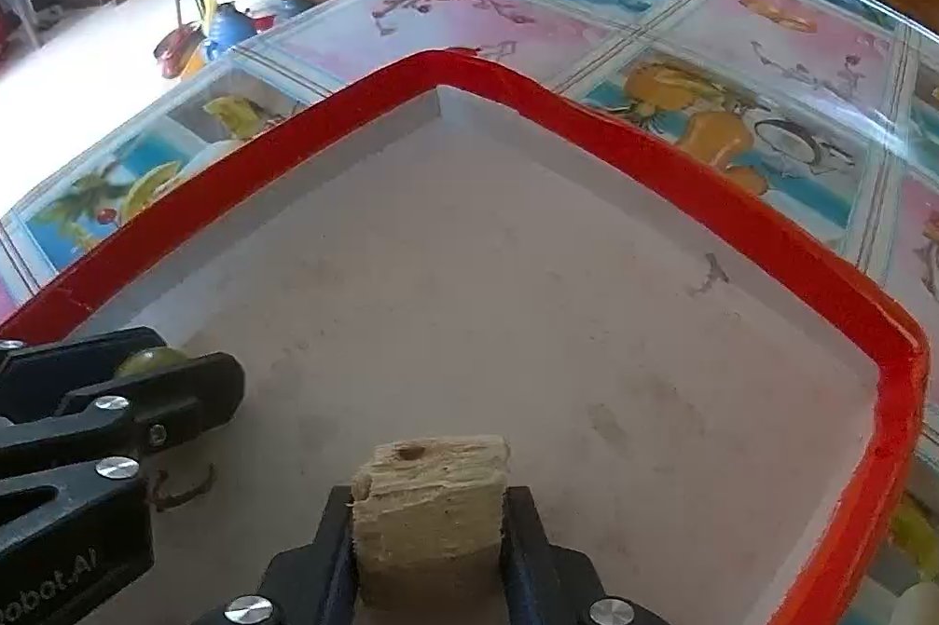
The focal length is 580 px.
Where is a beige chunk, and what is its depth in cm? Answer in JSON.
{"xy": [427, 499], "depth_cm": 9.8}
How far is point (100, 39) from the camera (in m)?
2.257
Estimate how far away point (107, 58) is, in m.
2.071
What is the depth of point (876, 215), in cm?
17.1
